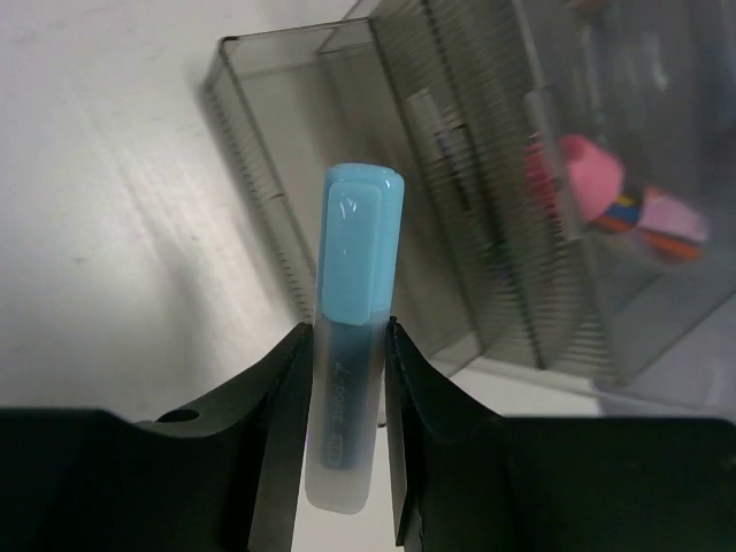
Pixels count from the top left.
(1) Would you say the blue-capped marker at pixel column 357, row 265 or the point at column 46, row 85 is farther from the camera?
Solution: the point at column 46, row 85
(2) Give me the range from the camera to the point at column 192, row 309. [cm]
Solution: 27.6 centimeters
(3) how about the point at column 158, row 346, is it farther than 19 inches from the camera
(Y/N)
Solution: N
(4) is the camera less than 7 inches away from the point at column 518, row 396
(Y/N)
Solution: N
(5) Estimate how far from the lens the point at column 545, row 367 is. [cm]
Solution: 26.7 centimeters
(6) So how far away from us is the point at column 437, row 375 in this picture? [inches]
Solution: 3.9 inches
